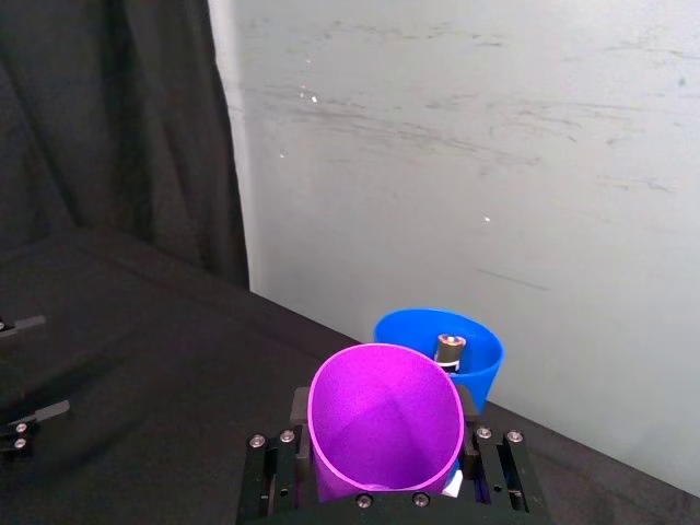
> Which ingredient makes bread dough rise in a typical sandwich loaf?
Yeast
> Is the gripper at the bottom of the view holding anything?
Yes, it seems to be holding a purple cup between its black fingers.
> Answer this for the image: the purple cup at (383, 439) closer to the camera than pixel (63, 270)? Return a boolean.
true
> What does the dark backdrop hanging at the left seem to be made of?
Black fabric
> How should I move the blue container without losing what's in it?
Keep it upright and lift it gently so the battery-like cylinder doesn't tip out.
